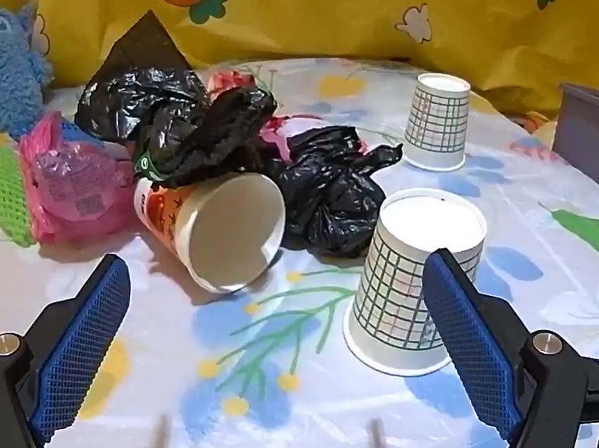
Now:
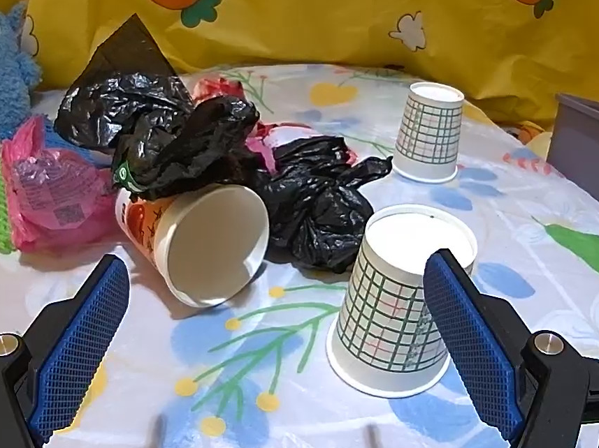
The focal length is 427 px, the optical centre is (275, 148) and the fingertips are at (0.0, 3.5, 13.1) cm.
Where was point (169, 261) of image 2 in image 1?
[191, 247]
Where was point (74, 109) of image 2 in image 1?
[93, 104]
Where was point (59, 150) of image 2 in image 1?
[79, 143]
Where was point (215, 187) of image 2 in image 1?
[234, 175]
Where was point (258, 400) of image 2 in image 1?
[279, 380]
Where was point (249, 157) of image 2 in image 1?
[265, 147]
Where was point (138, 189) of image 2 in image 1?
[159, 178]
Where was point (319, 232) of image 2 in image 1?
[334, 218]
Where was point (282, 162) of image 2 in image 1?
[297, 152]
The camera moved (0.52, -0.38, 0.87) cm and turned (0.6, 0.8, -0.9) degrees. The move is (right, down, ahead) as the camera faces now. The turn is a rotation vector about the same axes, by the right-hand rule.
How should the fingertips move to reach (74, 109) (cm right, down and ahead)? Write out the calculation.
Same point in image 1: (93, 104)
Lens distortion: too large to triangulate
Depth by eye ≈ 23.5 cm
Right of the camera ≈ -12.1 cm
Down from the camera ≈ -2.3 cm
From the fingertips = (right, down, depth) − fingertips = (-12.1, -2.3, 23.5) − (0.0, 3.5, 13.1) = (-12.1, -5.8, 10.4) cm
Is that point where the fingertips would close? no
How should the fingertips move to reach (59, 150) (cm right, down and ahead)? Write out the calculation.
Same point in image 1: (79, 143)
Lens distortion: too large to triangulate
Depth by eye ≈ 22.8 cm
Right of the camera ≈ -12.7 cm
Down from the camera ≈ 0.1 cm
From the fingertips = (right, down, depth) − fingertips = (-12.7, 0.1, 22.8) − (0.0, 3.5, 13.1) = (-12.7, -3.4, 9.7) cm
Is that point where the fingertips would close? no
